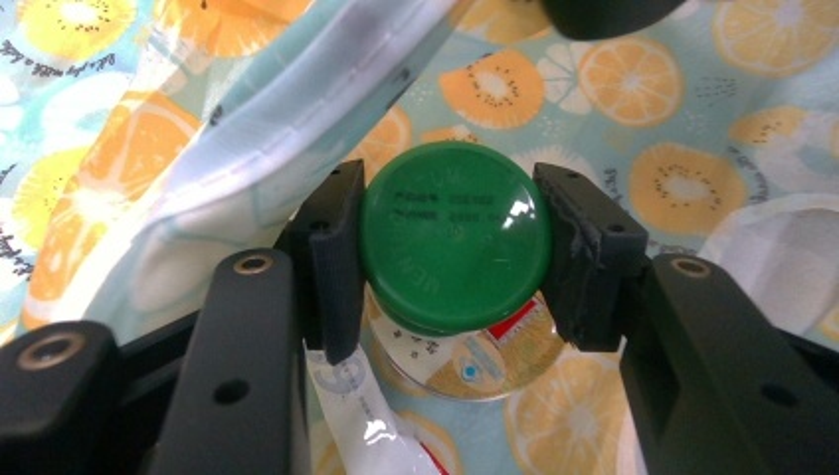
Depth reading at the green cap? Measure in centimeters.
8.0 centimetres
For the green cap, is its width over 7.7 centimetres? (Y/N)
N
